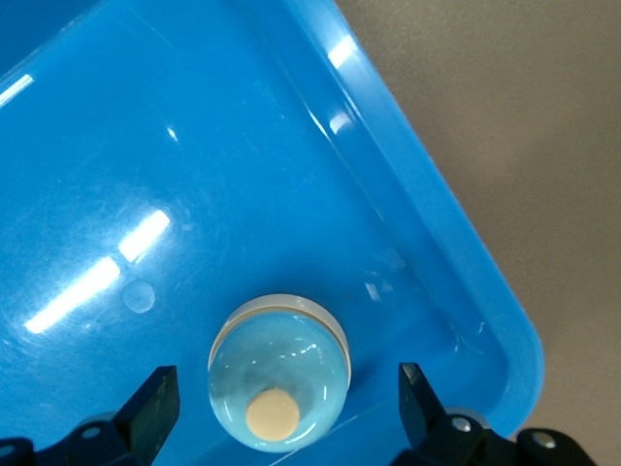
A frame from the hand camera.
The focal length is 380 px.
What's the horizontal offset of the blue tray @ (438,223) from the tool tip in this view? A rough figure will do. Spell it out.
right by two inches
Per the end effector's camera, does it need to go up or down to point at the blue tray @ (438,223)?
up
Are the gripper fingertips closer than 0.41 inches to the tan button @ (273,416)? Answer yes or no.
no
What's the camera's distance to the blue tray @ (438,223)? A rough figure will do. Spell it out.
five inches
